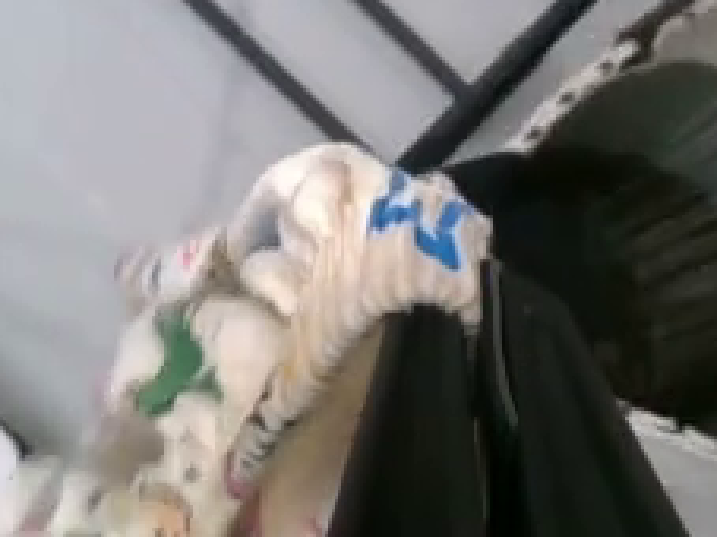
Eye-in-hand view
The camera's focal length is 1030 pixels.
Prompt: What's the camera's distance to the spot at (7, 342)? (Unit: inches)
Response: about 36.2 inches

Prompt: what is distance of the spot at (172, 17) to the camera
(Unit: inches)
Response: about 41.8 inches

Prompt: What's the straight distance from the spot at (11, 383) over to the spot at (172, 17)? (Unit: inches)
Response: about 15.9 inches

